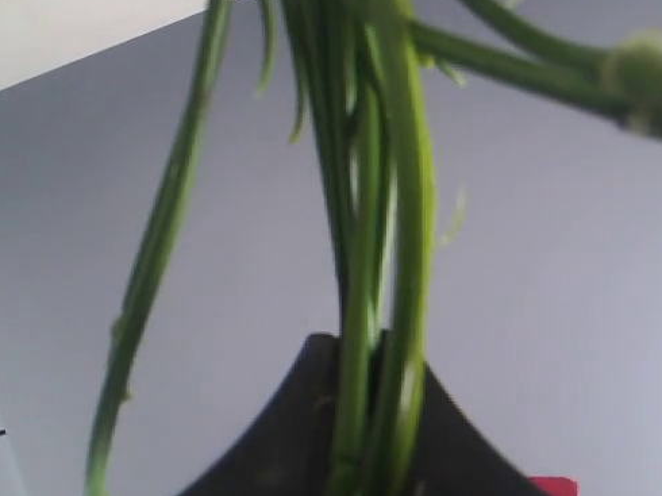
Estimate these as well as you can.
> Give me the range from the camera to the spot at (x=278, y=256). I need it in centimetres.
It's roughly 82.0 cm from the lens.
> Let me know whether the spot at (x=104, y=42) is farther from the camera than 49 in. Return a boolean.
false
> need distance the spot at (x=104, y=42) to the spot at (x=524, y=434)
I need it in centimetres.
Roughly 63.0 cm in a straight line.
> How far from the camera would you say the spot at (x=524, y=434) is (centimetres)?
Somewhere near 81.0 cm.
